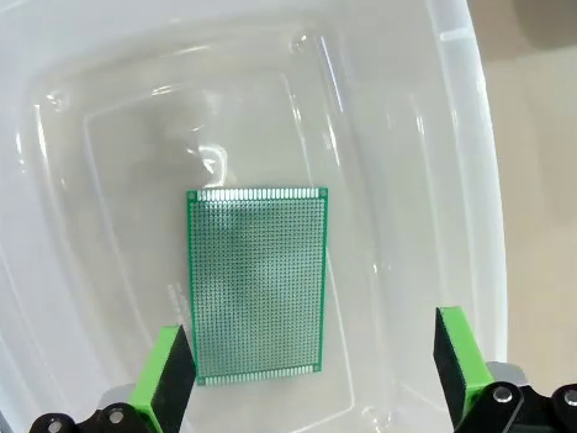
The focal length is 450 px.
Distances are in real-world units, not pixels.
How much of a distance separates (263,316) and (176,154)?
10.8cm

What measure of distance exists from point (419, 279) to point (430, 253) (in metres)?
0.028

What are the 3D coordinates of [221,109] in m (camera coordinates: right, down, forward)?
(-0.036, -0.058, 0.235)

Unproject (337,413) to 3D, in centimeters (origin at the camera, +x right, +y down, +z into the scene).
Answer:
(3.4, 14.1, 29.8)

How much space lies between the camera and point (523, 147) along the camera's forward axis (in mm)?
297

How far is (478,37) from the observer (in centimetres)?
26.9

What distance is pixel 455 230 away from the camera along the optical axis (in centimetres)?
20.2

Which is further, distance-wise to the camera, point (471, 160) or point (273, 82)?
point (273, 82)

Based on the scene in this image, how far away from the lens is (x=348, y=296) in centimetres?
27.9

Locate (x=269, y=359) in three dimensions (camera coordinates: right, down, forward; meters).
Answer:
(-0.012, 0.090, 0.273)

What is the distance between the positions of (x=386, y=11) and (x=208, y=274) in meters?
0.169

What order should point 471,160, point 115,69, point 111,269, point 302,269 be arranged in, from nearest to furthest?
1. point 471,160
2. point 115,69
3. point 111,269
4. point 302,269

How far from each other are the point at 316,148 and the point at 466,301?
11.8 centimetres

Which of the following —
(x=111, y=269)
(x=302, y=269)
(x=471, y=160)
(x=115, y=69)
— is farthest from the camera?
(x=302, y=269)

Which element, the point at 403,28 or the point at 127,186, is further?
the point at 127,186

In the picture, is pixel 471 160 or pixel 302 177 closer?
pixel 471 160

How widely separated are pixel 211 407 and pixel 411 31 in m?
0.248

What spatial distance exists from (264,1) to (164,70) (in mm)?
66

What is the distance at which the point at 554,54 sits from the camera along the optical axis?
0.952 feet

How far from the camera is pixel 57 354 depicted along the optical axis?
0.776ft

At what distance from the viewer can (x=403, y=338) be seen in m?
0.288

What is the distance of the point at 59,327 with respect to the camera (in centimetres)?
23.4

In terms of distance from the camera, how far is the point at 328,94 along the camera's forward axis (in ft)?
0.817
